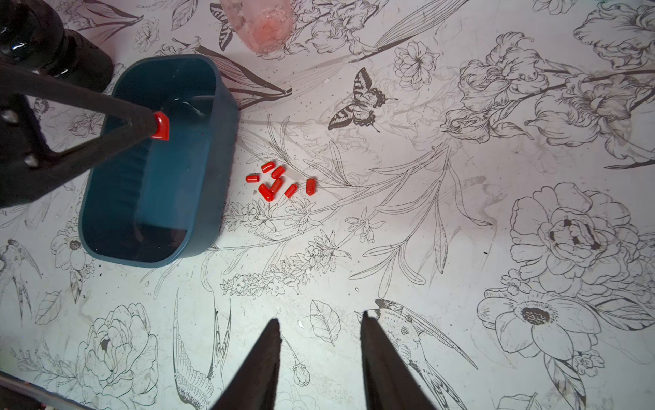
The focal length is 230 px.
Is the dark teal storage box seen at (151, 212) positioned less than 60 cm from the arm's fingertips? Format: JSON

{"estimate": true}

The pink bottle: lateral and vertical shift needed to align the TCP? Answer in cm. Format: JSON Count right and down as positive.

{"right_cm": -7.7, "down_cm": -15.4}

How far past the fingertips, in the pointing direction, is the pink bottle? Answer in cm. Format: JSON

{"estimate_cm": 35.0}

